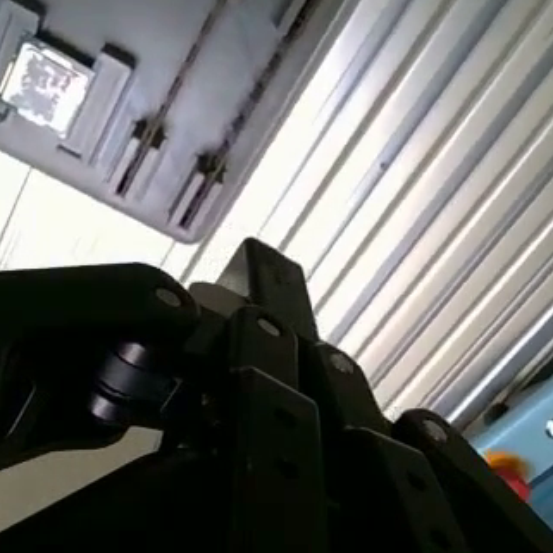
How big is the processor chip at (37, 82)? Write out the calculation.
True span ≈ 3.7 cm
Opposite edges: (9, 68), (81, 104)
Span in pixels = sqrt((81 - 9)^2 + (104 - 68)^2) = 80 px
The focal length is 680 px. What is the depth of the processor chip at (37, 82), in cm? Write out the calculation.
Distance from the camera = focal length * true span / span in pixels = 680 * 3.7 / 80 = 31.4 cm
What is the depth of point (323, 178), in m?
0.36
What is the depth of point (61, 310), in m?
0.10
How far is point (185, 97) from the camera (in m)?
0.34
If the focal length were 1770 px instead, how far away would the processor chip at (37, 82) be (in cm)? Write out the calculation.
Distance from the camera = focal length * true span / span in pixels = 1770 * 3.7 / 80 = 81.9 cm
